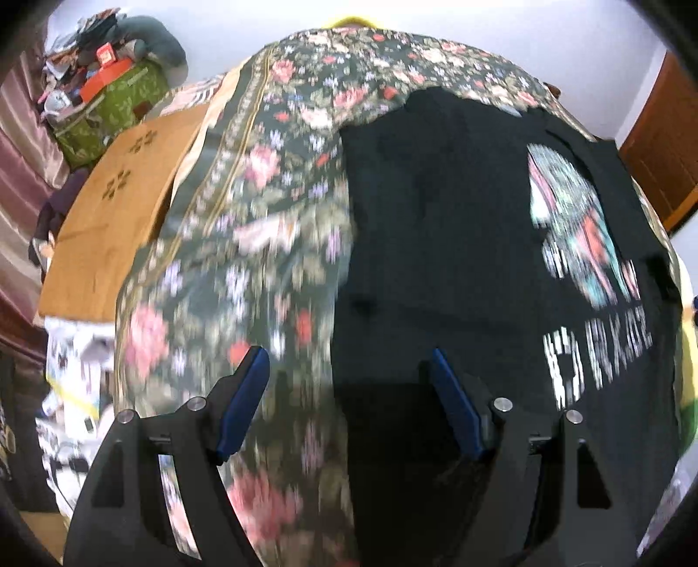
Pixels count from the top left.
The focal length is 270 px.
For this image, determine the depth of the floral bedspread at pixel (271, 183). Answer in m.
Approximately 0.312 m.

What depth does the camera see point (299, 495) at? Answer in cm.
I'd estimate 11.6 cm.

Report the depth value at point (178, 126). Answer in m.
Somewhere near 0.408 m.

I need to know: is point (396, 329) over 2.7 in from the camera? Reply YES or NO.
YES

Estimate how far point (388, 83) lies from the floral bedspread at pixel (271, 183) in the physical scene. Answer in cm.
Roughly 26.3 cm.

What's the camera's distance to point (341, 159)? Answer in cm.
Maybe 28.2 cm.

